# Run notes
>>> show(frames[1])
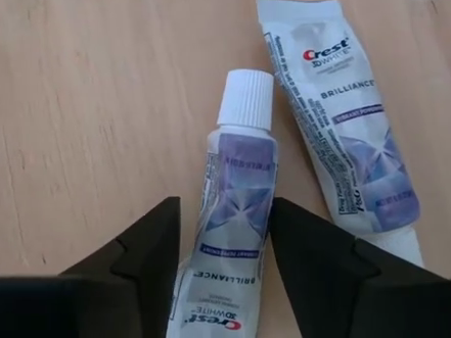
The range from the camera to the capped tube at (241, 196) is ten centimetres.
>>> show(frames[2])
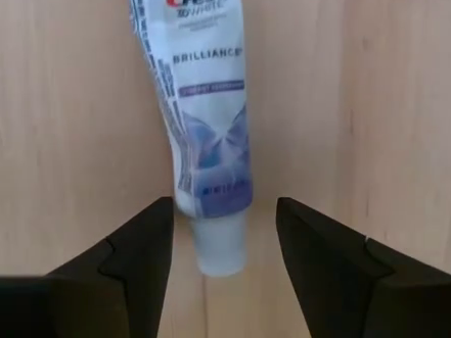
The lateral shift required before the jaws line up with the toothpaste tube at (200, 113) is one centimetre to the left.
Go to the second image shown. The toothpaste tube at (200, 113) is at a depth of nine centimetres.
